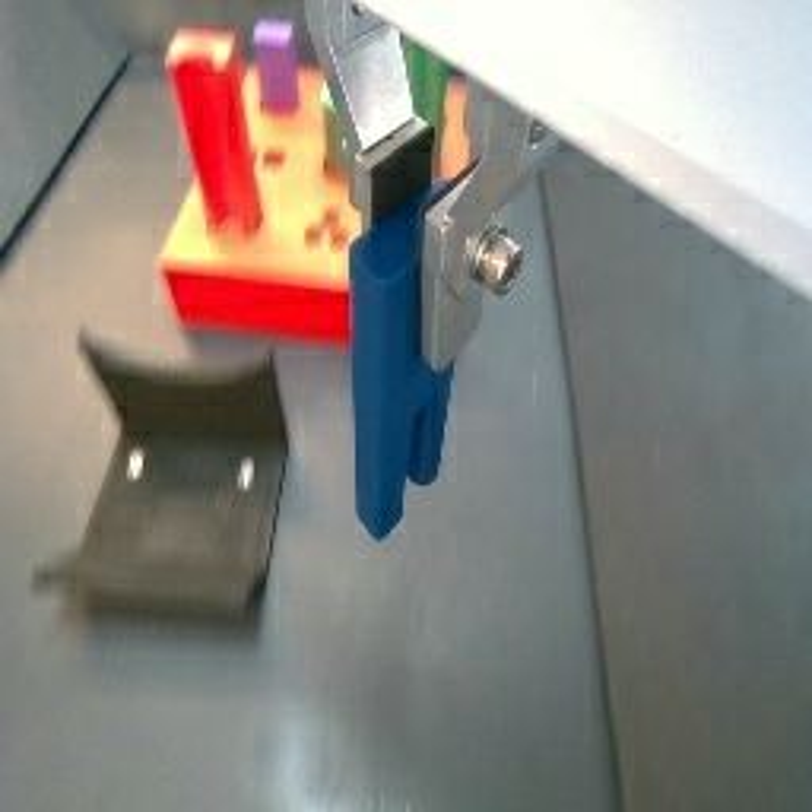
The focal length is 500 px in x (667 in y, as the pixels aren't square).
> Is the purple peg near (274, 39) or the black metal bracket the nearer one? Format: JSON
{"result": "black metal bracket"}
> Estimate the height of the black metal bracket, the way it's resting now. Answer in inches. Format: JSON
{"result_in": 2.4}
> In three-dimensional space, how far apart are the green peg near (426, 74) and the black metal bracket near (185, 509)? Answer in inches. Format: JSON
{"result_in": 11.3}
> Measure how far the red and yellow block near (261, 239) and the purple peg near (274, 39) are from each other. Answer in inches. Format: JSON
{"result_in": 6.0}
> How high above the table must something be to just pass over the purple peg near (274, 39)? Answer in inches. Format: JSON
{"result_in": 4.0}
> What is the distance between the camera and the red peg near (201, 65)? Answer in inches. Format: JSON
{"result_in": 12.3}
